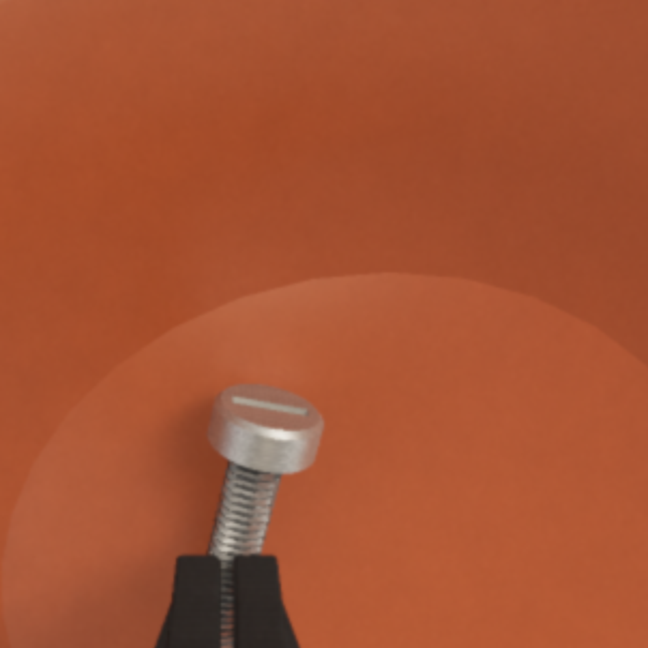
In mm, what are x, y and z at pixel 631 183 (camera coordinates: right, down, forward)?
(36, -17, 94)

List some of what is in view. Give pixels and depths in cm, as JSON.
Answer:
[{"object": "plate", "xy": [329, 215], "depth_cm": 9.3}, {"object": "bolt", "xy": [262, 443], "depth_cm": 9.0}]

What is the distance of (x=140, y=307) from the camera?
9.5 cm

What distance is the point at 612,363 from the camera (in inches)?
4.35

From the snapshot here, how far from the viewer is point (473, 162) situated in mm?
91

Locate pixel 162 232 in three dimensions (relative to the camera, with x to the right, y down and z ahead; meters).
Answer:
(-0.021, -0.011, 0.089)

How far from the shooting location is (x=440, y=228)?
3.82 inches

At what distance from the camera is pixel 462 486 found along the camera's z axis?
11.4 centimetres

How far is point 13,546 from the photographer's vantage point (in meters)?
0.107

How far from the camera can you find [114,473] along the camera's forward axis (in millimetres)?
105

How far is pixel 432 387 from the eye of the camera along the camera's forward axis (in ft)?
0.353
